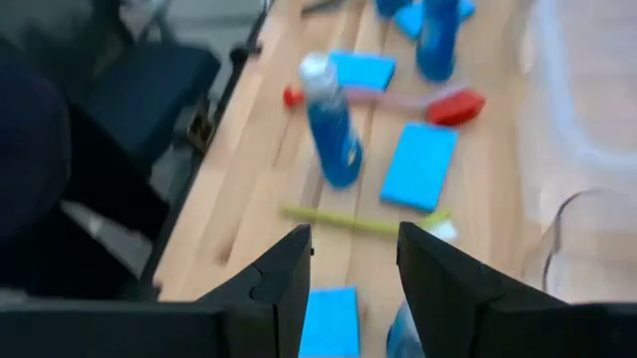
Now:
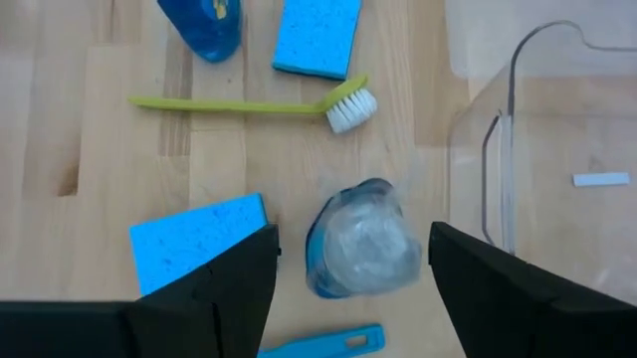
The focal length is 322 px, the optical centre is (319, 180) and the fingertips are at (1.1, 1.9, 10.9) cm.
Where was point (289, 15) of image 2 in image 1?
[396, 162]
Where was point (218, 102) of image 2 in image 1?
[335, 216]
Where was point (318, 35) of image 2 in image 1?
[416, 178]
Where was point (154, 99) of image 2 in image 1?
[293, 208]
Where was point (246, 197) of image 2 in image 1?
[345, 288]
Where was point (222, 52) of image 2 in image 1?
[345, 182]
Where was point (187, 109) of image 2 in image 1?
[313, 218]
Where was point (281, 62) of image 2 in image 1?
[386, 193]
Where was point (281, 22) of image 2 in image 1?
[389, 166]
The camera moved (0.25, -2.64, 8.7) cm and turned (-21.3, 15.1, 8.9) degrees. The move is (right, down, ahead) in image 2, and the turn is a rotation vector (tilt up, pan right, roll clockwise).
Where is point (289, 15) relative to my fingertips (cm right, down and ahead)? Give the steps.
In image 1: (396, 162)
Lens distortion: small, but the point shifts too little to triangulate reliably
Depth by eye: about 26.5 cm
Right of the camera: about -2.6 cm
Down from the camera: about -13.8 cm
Offset = (right, down, depth) - fingertips = (-2.6, -13.8, 26.5) - (1.1, 1.9, 10.9) = (-3.7, -15.7, 15.6) cm
Would the fingertips close on that exact spot? no
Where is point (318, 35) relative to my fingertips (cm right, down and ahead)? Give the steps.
In image 1: (416, 178)
Lens distortion: small, but the point shifts too little to triangulate reliably
Depth by eye: about 26.3 cm
Right of the camera: about -0.1 cm
Down from the camera: about -12.0 cm
Offset = (right, down, depth) - fingertips = (-0.1, -12.0, 26.3) - (1.1, 1.9, 10.9) = (-1.2, -13.9, 15.4) cm
Would the fingertips close on that exact spot? no
